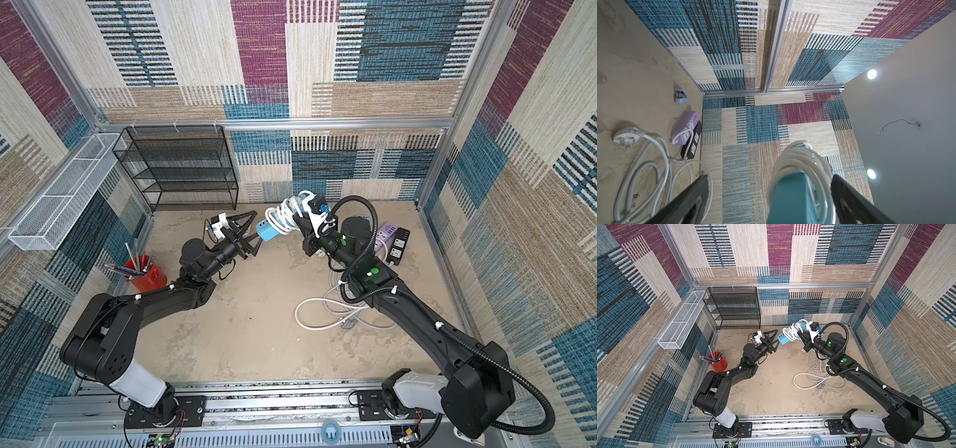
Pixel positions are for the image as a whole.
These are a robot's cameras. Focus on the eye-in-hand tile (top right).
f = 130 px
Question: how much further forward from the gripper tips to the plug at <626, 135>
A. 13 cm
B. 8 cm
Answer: A.

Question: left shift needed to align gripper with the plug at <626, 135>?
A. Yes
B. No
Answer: A.

